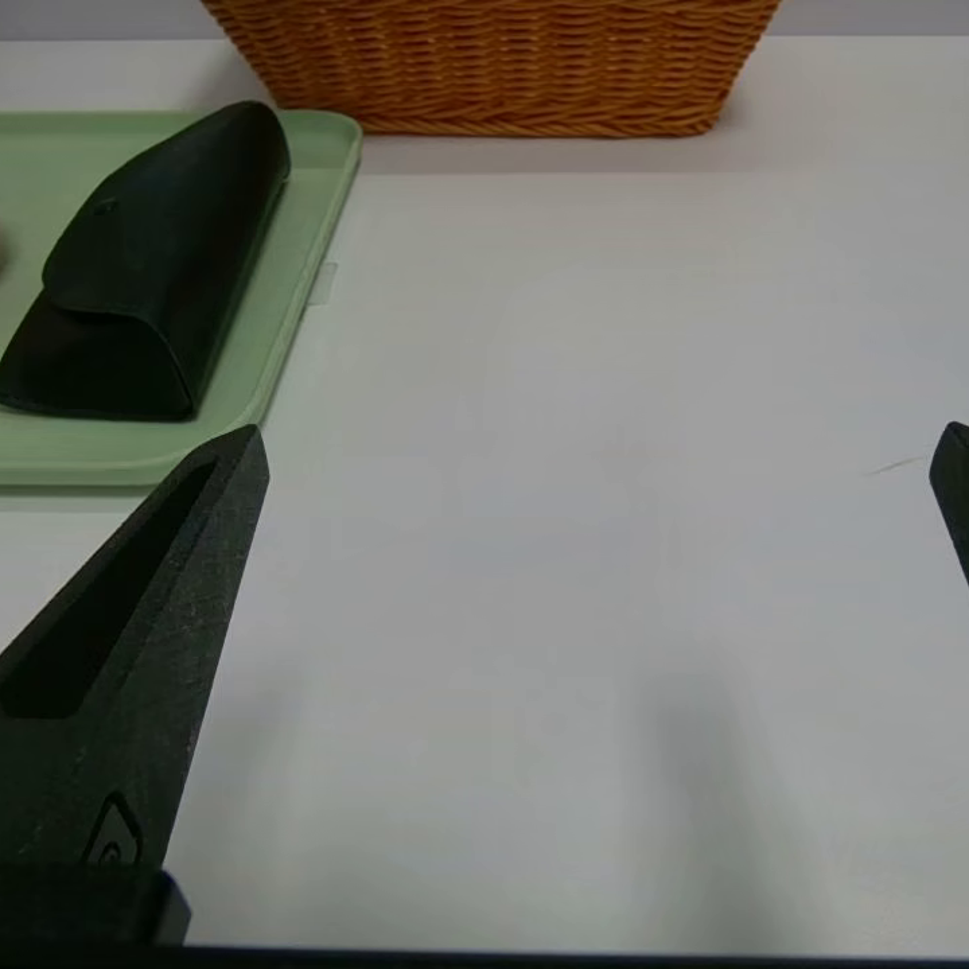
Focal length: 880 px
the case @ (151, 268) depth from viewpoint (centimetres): 28.2
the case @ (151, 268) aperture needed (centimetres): 6.8
